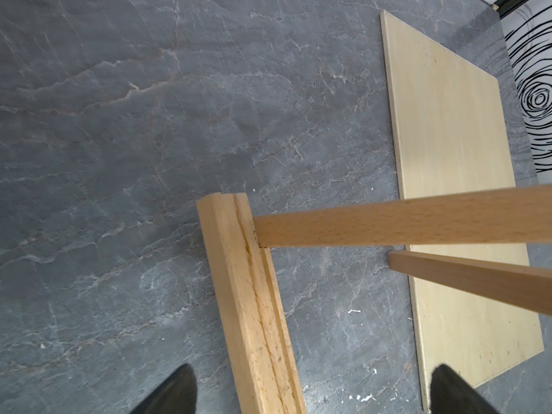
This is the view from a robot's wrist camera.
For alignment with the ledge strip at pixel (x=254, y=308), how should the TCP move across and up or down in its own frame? left: 3.4 centimeters, down: 2.8 centimeters
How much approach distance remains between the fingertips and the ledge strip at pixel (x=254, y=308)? about 5.8 centimeters
